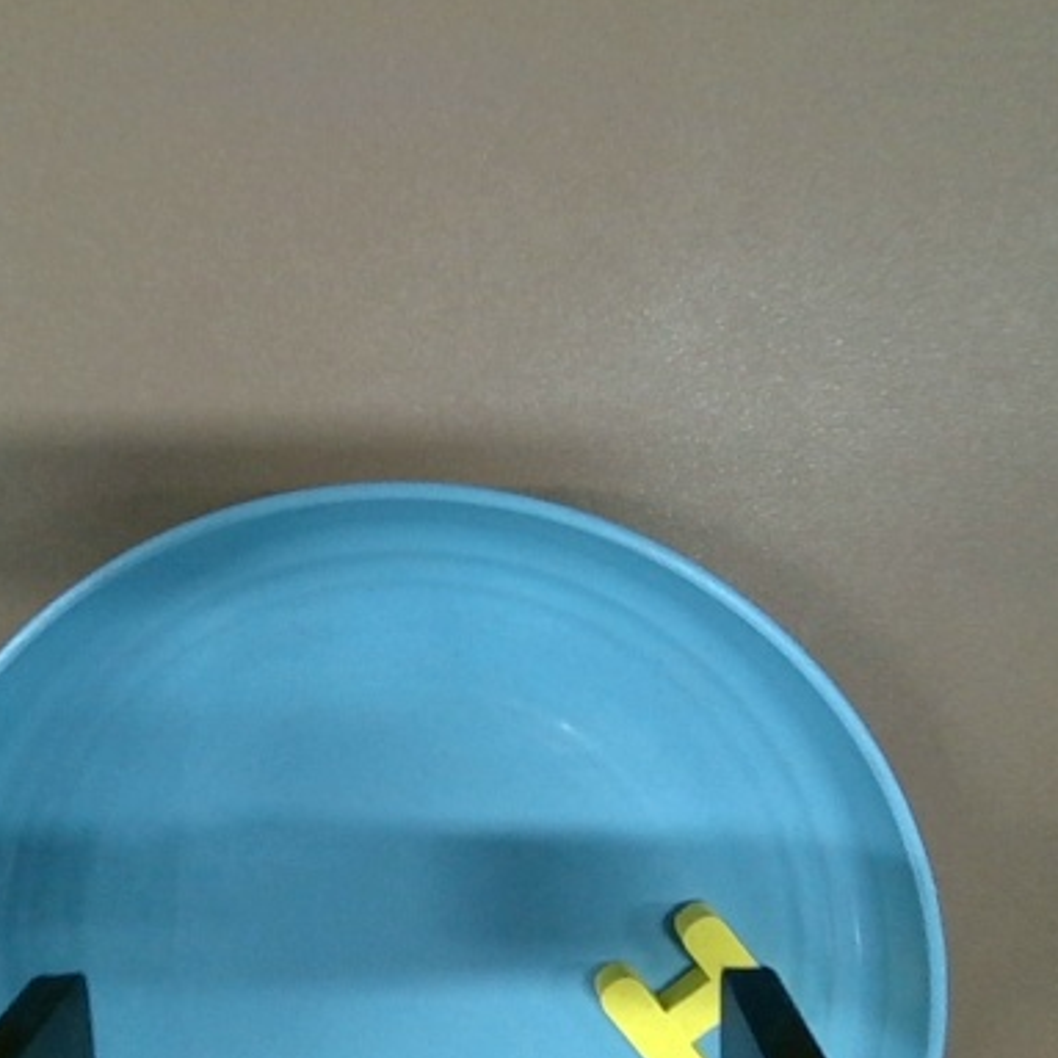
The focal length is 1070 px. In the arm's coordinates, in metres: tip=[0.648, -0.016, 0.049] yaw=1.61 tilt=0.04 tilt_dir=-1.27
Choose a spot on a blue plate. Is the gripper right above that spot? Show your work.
Blue plate: at (366, 763)
Spot straight below the gripper: (430, 864)
Offset right in the picture: about -0.013 m
Offset up in the picture: about 0.021 m
Picture right, in the arm's axes = (cos(yaw), sin(yaw)) = (cos(1.61), sin(1.61)) = (-0.039, 0.999)
Picture up, in the arm's axes = (-sin(yaw), cos(yaw)) = (-0.999, -0.039)
Move = offset right * picture right + offset up * picture up = -0.013 * (-0.039, 0.999) + 0.021 * (-0.999, -0.039) = (-0.020, -0.014) m
Goal = tip + move = (0.648, -0.016) + (-0.020, -0.014) = (0.628, -0.030) m
Distance to move = sqrt((-0.020)^2 + (-0.014)^2) = 0.024 m
Lined up (within 0.02 m)? 0.024 >= 0.02, so no
